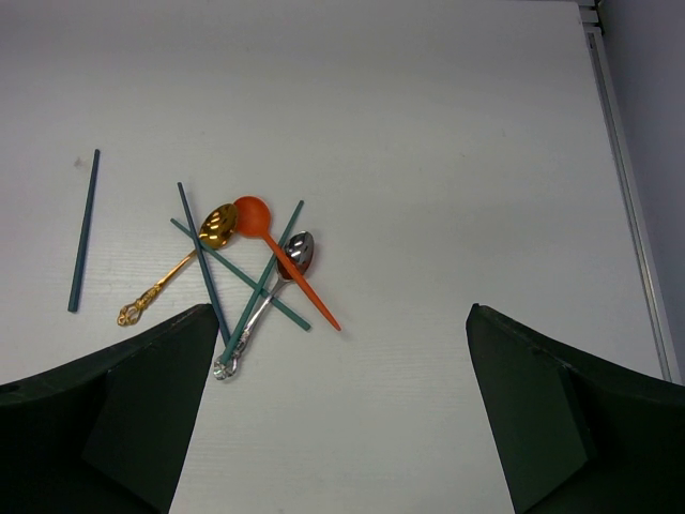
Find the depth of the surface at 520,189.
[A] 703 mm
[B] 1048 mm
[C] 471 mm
[C] 471 mm
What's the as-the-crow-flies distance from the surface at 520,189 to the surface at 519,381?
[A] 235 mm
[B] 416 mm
[B] 416 mm
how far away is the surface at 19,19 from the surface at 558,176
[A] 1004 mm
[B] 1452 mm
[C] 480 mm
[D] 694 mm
[D] 694 mm
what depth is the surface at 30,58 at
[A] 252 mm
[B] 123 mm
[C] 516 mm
[C] 516 mm
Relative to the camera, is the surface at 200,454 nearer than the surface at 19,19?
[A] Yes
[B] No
[A] Yes
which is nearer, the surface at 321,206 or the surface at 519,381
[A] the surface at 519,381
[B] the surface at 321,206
[A] the surface at 519,381
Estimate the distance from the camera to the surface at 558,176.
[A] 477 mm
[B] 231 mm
[A] 477 mm
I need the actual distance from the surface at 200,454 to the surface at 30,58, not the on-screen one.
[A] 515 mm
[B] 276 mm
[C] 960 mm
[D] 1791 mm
[A] 515 mm
